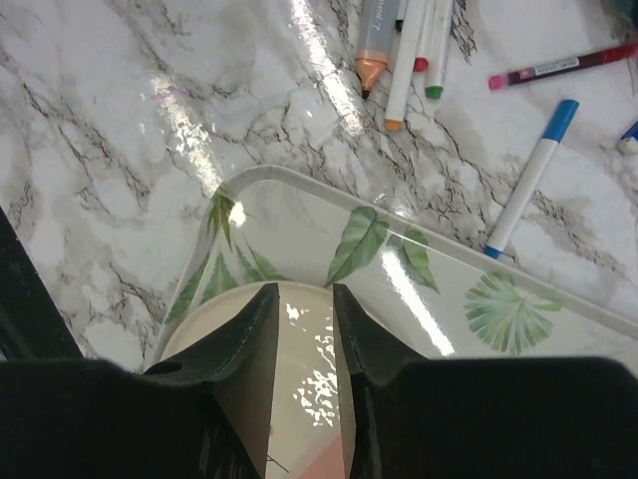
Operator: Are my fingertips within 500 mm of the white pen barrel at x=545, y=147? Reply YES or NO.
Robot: YES
